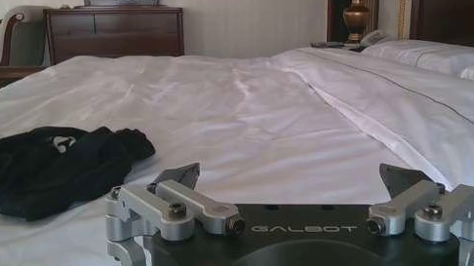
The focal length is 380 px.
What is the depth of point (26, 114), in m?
0.948
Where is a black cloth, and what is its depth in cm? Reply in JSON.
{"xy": [39, 171], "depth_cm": 59.8}
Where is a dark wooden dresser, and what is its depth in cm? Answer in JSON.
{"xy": [96, 31], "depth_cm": 321.4}
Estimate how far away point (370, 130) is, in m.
0.794
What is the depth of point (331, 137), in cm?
79.2
